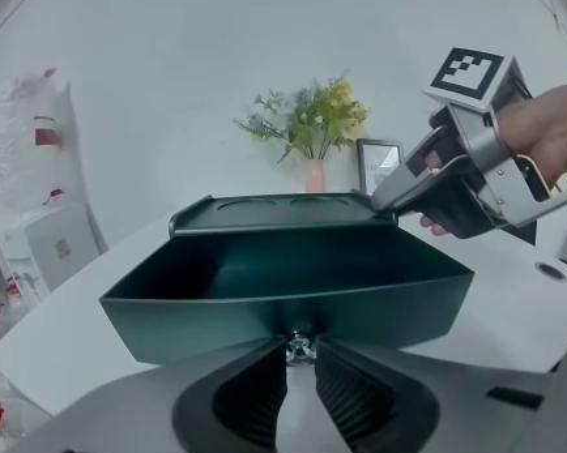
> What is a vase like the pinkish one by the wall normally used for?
Holding flowers
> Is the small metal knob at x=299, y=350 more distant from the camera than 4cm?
yep
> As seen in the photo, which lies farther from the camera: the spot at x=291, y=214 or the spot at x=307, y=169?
the spot at x=307, y=169
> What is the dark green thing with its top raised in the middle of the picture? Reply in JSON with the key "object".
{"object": "box"}
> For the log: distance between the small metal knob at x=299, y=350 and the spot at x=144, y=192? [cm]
roughly 71.2cm
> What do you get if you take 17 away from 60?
43
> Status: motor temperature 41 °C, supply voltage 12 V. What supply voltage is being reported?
The supply voltage is 12 V.
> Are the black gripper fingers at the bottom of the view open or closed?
They are at least partly open, with a gap between them.
